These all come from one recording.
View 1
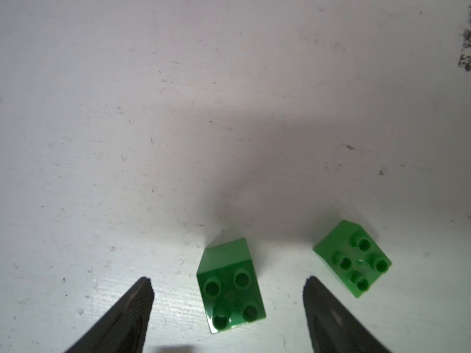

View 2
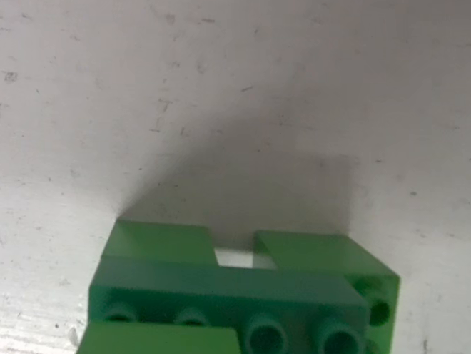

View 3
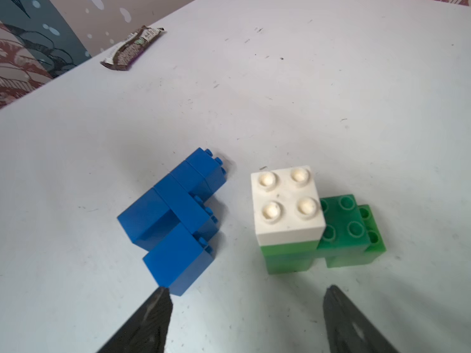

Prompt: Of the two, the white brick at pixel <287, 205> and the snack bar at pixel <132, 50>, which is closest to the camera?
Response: The white brick

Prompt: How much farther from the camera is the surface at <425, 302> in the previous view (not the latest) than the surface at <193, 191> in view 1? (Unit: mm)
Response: 35 millimetres

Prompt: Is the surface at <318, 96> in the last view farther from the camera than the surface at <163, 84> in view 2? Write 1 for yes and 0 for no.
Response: 1

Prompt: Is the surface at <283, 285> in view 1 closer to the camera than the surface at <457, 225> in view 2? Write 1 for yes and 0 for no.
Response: 1

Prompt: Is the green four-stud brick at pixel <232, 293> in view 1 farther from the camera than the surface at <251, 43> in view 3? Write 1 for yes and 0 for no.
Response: 0

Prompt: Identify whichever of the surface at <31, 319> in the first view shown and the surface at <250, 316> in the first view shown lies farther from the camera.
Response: The surface at <31, 319> in the first view shown

